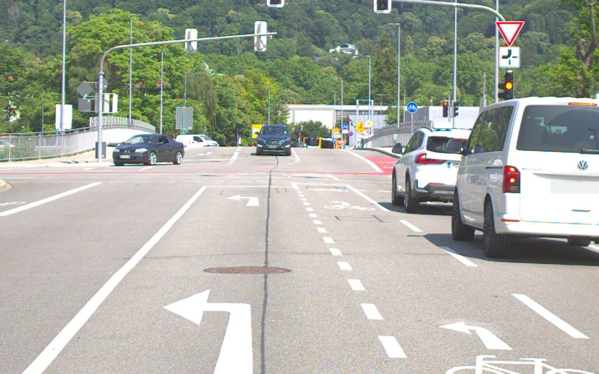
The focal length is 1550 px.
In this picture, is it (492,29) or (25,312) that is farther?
(492,29)

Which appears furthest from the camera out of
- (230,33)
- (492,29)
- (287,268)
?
(230,33)

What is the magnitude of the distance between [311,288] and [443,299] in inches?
47.4

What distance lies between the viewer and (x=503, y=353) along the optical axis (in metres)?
10.5

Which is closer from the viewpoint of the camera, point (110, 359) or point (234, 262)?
point (110, 359)

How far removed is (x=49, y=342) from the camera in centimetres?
1070

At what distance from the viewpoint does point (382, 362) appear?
32.9ft

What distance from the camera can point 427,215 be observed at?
89.2 ft

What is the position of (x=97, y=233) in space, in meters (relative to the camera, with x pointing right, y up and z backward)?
(-2.72, -0.62, -20.81)

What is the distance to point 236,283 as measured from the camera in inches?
568

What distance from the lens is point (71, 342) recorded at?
35.0 ft

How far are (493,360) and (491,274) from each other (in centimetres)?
594

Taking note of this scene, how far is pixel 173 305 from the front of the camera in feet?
41.8

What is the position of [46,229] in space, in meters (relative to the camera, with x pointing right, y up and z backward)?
(-3.54, -0.60, -21.67)

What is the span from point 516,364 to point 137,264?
702 centimetres

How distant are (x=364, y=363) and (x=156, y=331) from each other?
1932mm

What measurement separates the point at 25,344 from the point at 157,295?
2986 mm

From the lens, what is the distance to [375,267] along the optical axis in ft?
54.0

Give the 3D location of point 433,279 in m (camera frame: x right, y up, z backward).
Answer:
(1.32, -0.91, -15.40)

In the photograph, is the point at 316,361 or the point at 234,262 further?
the point at 234,262

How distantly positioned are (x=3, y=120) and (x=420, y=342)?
5932 cm

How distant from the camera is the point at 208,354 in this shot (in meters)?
10.1

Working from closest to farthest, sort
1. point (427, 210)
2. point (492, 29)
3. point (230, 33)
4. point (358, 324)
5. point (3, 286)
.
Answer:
point (358, 324) → point (3, 286) → point (427, 210) → point (492, 29) → point (230, 33)
